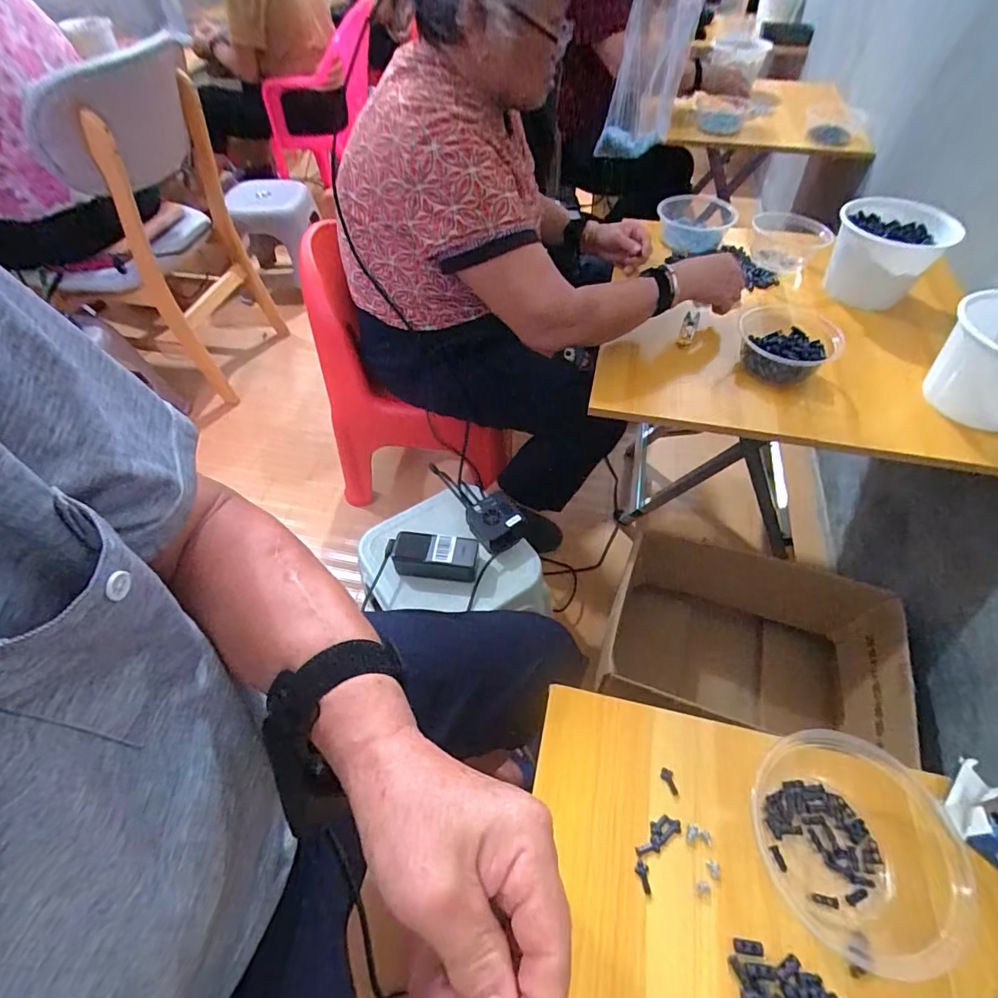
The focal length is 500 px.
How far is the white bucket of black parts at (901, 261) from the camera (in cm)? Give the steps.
Edges: (835, 239), (963, 239)
Real size ~ 20.9 cm
Size in pixels = 963 - 835 = 128 px
Distance from the camera = focal length * real size / size in pixels = 500 * 20.9 / 128 = 81.6 cm
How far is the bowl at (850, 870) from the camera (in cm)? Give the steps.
Edges: (770, 749), (957, 962)
Real size ~ 20.4 cm
Size in pixels = sqrt((957 - 770)**2 + (962 - 749)**2) = 283 px
Distance from the camera = focal length * real size / size in pixels = 500 * 20.4 / 283 = 36.0 cm
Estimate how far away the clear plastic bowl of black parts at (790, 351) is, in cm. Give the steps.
Edges: (740, 345), (843, 345)
Real size ~ 15.3 cm
Size in pixels = 843 - 740 = 103 px
Distance from the camera = focal length * real size / size in pixels = 500 * 15.3 / 103 = 74.3 cm
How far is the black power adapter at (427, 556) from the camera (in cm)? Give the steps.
Edges: (387, 552), (478, 561)
Real size ~ 14.7 cm
Size in pixels = sqrt((478 - 387)**2 + (561 - 552)**2) = 91 px
Distance from the camera = focal length * real size / size in pixels = 500 * 14.7 / 91 = 80.8 cm
